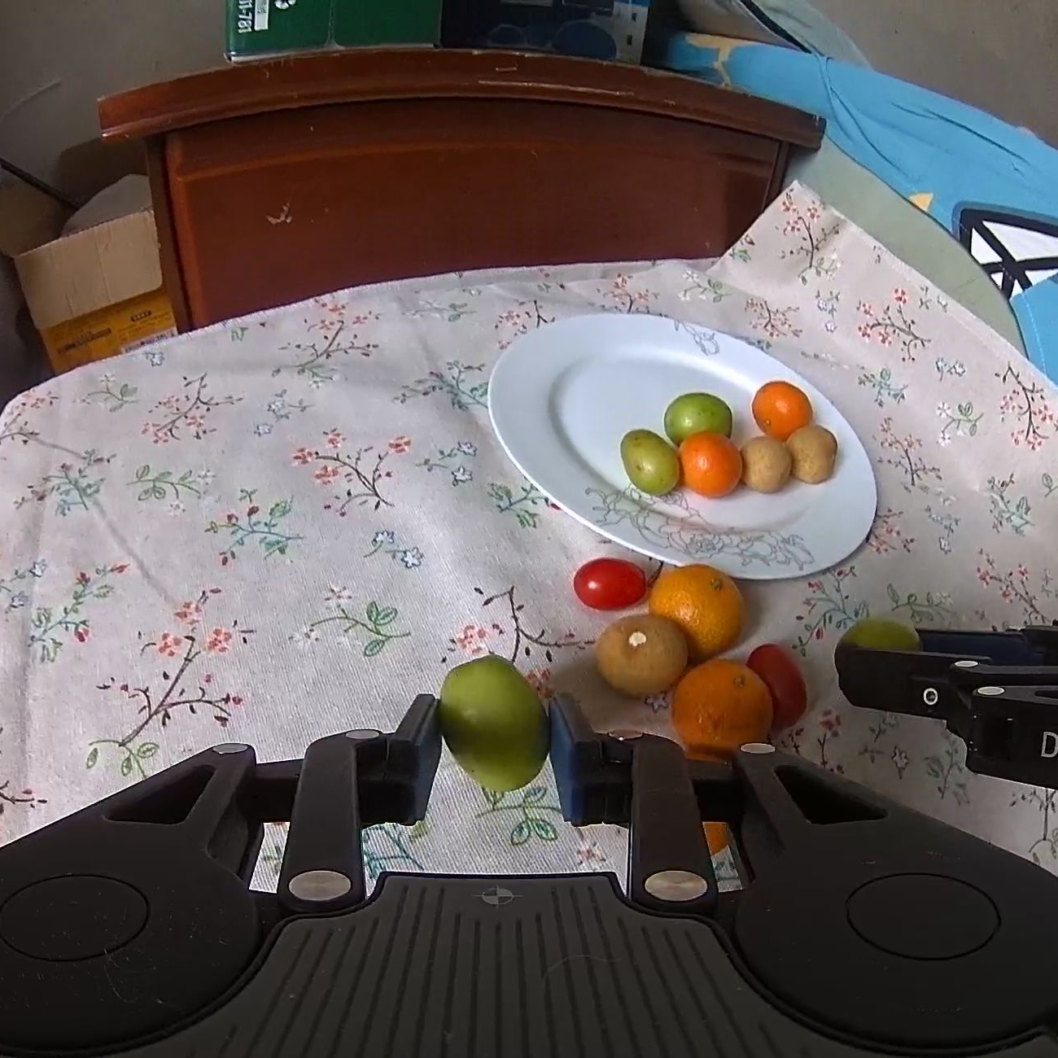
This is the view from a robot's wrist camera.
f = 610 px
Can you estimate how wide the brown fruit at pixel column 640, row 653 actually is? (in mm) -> 30
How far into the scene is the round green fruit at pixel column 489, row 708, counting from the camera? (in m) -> 0.141
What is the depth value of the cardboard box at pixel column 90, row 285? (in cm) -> 36.1
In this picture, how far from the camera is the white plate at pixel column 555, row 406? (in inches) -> 11.5
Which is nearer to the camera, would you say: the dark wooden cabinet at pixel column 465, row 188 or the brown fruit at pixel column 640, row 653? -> brown fruit
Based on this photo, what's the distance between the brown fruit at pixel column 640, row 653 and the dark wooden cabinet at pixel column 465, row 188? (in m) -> 0.301
